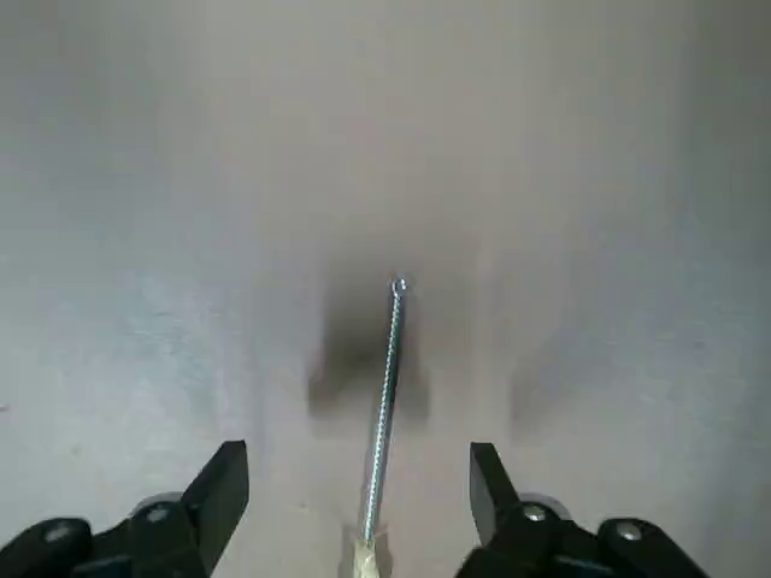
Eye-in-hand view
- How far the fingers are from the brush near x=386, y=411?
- 1.0in
